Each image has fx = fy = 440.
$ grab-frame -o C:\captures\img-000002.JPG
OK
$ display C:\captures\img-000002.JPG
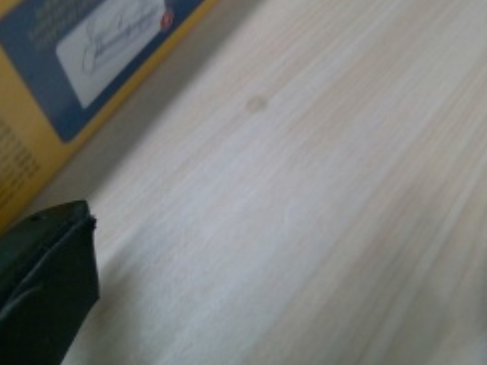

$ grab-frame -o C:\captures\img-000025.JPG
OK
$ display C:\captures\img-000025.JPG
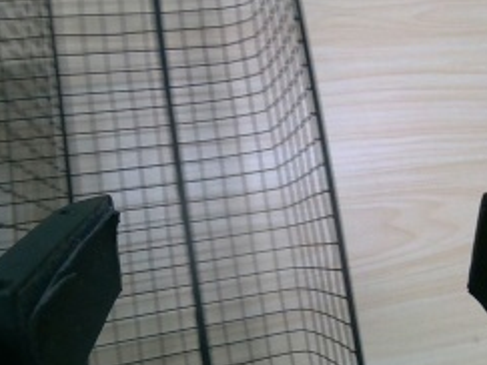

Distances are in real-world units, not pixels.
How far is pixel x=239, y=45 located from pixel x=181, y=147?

Around 9.2 cm.

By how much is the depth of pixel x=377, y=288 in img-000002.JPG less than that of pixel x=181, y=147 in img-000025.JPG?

20.1 cm.

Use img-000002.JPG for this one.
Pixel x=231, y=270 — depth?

Around 11.2 cm.

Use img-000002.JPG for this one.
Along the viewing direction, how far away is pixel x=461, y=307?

Around 11.1 cm.

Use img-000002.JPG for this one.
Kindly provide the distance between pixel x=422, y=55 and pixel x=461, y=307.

Around 8.5 cm.

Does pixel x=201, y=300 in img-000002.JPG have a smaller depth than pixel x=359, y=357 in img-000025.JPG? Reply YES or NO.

YES.

